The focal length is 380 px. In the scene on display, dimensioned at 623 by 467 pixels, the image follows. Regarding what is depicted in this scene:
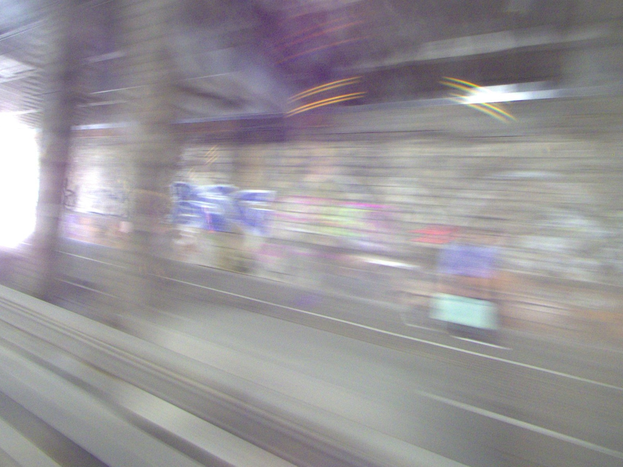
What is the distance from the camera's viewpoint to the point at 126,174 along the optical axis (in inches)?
128

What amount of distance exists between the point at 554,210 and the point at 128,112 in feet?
23.4

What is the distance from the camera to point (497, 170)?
7646mm

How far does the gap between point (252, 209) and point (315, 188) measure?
79.9 inches

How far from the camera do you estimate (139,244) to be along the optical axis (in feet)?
10.6

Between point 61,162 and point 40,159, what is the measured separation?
0.20 m

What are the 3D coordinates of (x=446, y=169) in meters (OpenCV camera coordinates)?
(2.80, -1.27, 8.11)

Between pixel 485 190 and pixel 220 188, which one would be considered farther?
pixel 220 188

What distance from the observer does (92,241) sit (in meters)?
14.0

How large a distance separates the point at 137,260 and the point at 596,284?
10.2 feet

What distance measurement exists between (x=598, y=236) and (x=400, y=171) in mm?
6998

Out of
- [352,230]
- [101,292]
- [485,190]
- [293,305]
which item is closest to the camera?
[101,292]

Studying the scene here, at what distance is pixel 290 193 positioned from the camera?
9975mm

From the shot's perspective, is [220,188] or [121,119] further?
[220,188]

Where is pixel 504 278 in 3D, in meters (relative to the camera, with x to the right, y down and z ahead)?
(3.62, 0.83, 7.33)

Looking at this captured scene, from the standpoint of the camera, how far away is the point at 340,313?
274 inches

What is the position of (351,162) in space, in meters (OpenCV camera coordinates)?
(0.95, -1.61, 9.16)

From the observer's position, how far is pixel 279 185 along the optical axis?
10.2 metres

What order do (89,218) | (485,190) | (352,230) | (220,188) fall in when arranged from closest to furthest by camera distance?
(485,190) → (352,230) → (220,188) → (89,218)

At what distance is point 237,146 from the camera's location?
36.0 feet

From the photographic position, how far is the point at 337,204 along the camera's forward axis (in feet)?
30.5

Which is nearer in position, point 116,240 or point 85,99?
point 116,240

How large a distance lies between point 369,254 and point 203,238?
16.8ft
